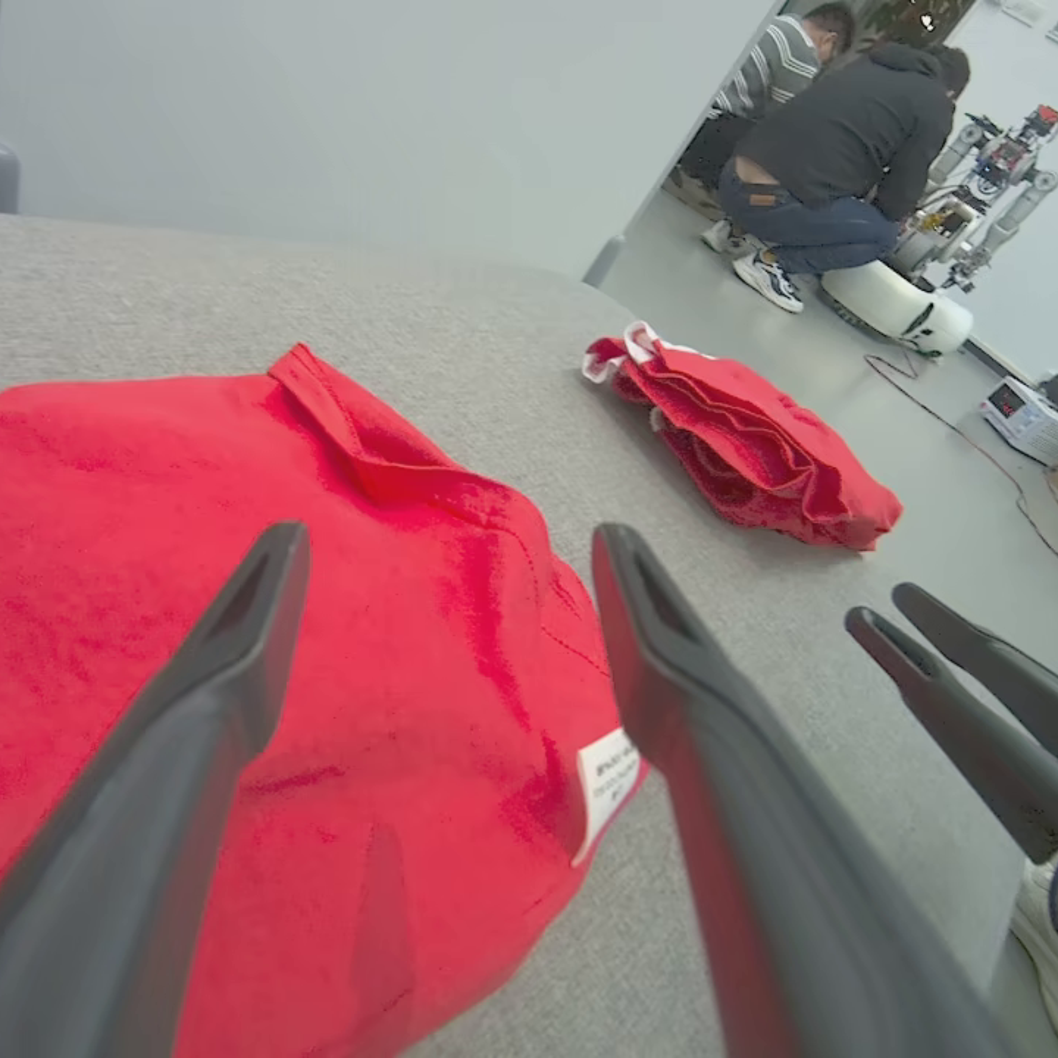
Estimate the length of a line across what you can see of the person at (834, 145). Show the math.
Actual size ≈ 52.6 cm
Edges: (799, 95), (898, 234)
Size in the image = √((898 - 799)² + (234 - 95)²) = 171 px
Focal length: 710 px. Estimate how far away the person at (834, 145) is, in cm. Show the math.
Distance from the camera = focal length × actual size / size in the image = 710 × 52.6 / 171 = 218.4 cm
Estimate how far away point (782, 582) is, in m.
0.372
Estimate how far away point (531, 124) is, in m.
0.879
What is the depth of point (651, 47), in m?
0.895
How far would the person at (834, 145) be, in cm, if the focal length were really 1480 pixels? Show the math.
Distance from the camera = focal length × actual size / size in the image = 1480 × 52.6 / 171 = 455.3 cm
